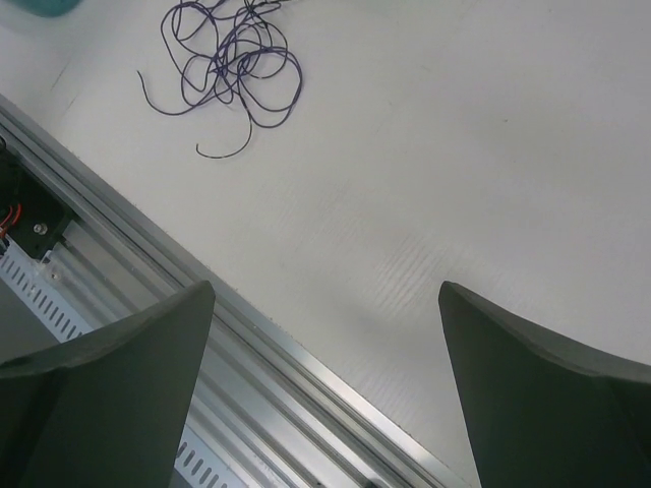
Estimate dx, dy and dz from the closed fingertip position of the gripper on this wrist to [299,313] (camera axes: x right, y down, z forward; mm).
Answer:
(-23, 40, 208)

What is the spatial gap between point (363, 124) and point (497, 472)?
31.5 cm

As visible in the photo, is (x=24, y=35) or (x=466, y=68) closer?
(x=466, y=68)

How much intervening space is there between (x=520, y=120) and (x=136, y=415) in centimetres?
34.5

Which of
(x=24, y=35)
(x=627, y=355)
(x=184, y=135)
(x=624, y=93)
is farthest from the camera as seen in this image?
(x=24, y=35)

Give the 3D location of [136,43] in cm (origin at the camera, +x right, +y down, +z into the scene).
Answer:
(-21.8, -23.7, 45.1)

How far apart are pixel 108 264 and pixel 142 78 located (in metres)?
0.21

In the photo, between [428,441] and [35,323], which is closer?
[428,441]

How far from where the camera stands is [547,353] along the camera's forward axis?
82mm

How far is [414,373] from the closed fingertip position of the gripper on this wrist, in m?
0.21

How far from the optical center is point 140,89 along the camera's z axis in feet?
1.44

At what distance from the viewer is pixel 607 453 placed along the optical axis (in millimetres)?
63

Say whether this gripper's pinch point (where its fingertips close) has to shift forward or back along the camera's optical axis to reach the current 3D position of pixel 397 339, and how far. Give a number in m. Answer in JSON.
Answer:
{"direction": "forward", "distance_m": 0.182}

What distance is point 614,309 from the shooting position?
0.957 feet

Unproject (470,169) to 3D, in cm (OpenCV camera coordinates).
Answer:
(12.1, -6.7, 33.3)

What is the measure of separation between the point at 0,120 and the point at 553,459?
65.1cm

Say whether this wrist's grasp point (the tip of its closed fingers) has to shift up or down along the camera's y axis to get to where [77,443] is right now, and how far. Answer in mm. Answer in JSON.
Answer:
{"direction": "down", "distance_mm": 18}

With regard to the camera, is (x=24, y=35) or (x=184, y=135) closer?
(x=184, y=135)

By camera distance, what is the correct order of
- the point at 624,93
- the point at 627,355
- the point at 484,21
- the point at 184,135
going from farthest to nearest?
the point at 184,135 > the point at 484,21 > the point at 624,93 > the point at 627,355

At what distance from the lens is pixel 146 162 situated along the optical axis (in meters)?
0.42

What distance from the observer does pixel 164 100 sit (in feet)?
1.41

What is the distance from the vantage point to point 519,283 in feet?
1.02

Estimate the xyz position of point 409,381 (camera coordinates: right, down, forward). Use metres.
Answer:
(0.068, 0.109, 0.324)

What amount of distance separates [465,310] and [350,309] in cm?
22.5

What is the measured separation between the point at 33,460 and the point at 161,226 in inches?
14.63

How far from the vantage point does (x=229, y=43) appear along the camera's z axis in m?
0.41

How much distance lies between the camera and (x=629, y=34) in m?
0.32
